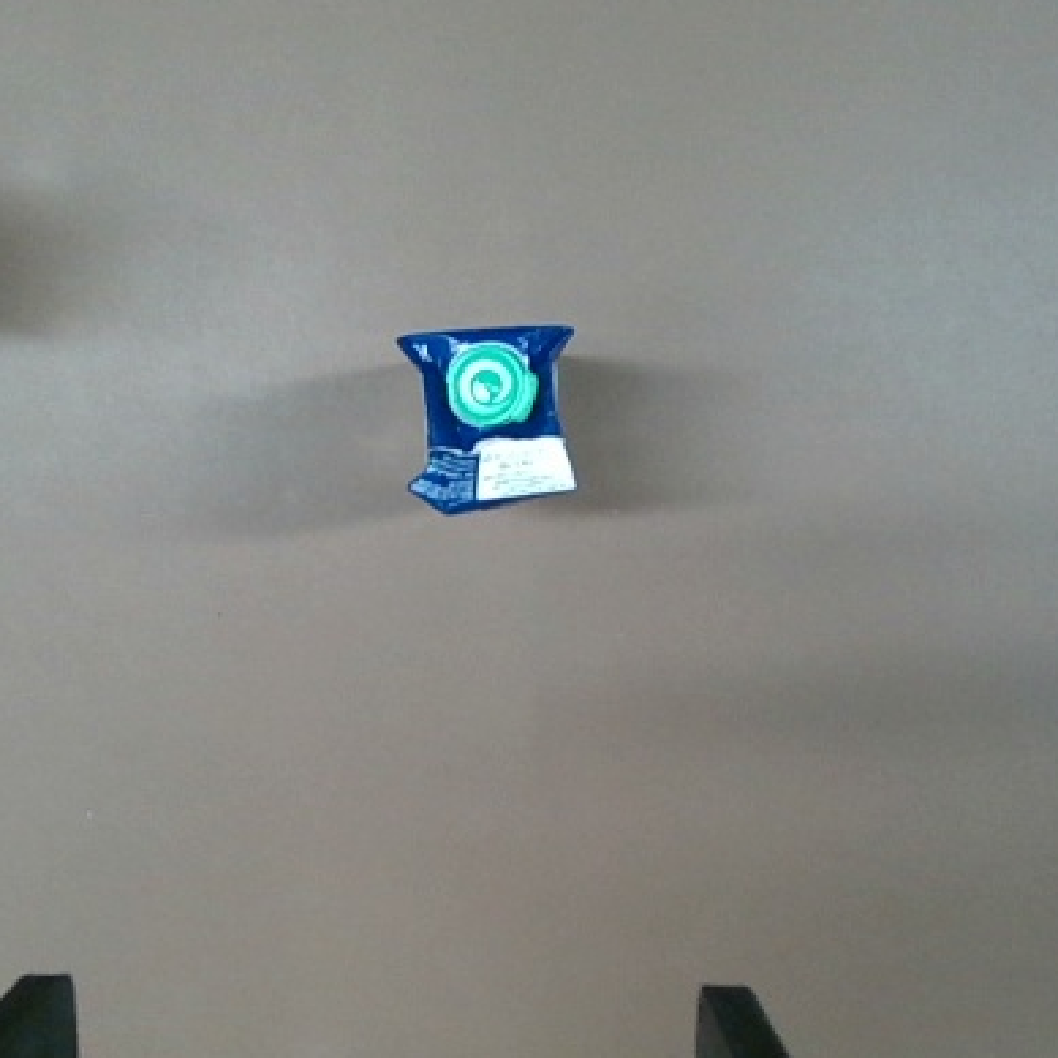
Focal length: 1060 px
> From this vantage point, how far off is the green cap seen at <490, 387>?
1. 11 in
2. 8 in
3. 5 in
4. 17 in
4.
